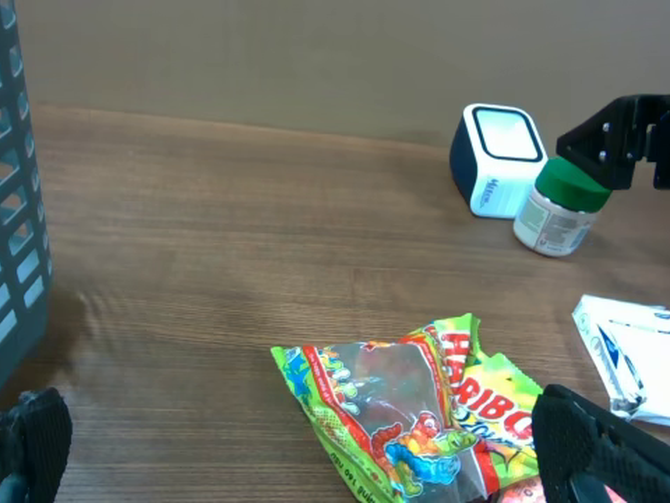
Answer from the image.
Q1. What's the horizontal offset of the Haribo bag seen at (419, 404) from the tool tip in this view (cm)? Round it. Answer in JSON. Use signs: + is right.
A1. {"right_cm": 7}

Q2. Need depth of the green lid seen at (564, 183) from the camera. I need it in cm. Round it. Answer in JSON.
A2. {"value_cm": 42}

Q3. Can you see if the green lid seen at (564, 183) is left of the fingertips? Answer in JSON.
A3. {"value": false}

